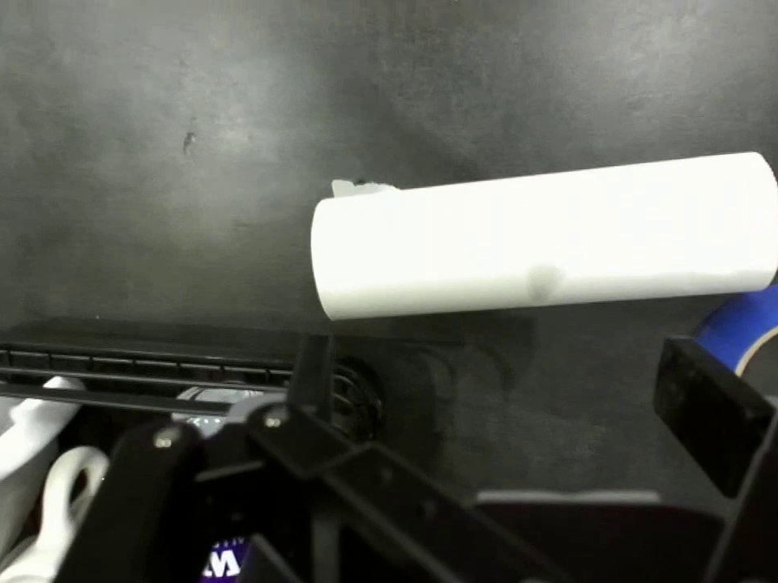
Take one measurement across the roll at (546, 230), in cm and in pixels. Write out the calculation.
Physical size ≈ 6.1 cm
Edge pixels: (541, 175), (554, 304)
Size in pixels = √((554 - 541)² + (304 - 175)²) = 130 px
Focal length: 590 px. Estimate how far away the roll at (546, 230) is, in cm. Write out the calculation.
Distance = focal length × physical size / size in pixels = 590 × 6.1 / 130 = 27.7 cm
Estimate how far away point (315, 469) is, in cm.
9.3
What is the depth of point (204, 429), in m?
0.29
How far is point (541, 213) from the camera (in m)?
0.27
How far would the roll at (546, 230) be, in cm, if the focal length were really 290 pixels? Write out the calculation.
Distance = focal length × physical size / size in pixels = 290 × 6.1 / 130 = 13.6 cm
